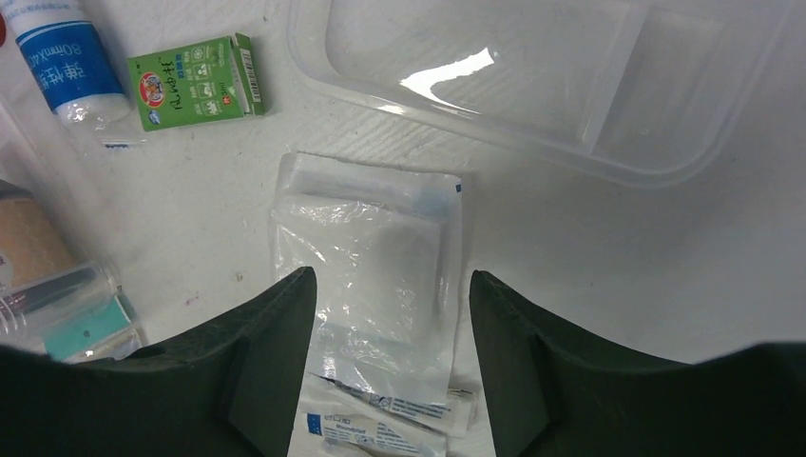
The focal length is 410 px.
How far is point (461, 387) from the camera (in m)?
0.201
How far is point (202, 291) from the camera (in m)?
0.237
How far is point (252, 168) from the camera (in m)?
0.205
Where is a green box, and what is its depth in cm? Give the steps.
Pixel: (194, 81)
Edges: (188, 46), (204, 122)
Size in the image = sqrt((204 - 188)^2 + (122 - 46)^2) = 78 px
Real size ≈ 3.2 cm
Distance = focal length * real size / size in the image = 410 * 3.2 / 78 = 16.8 cm
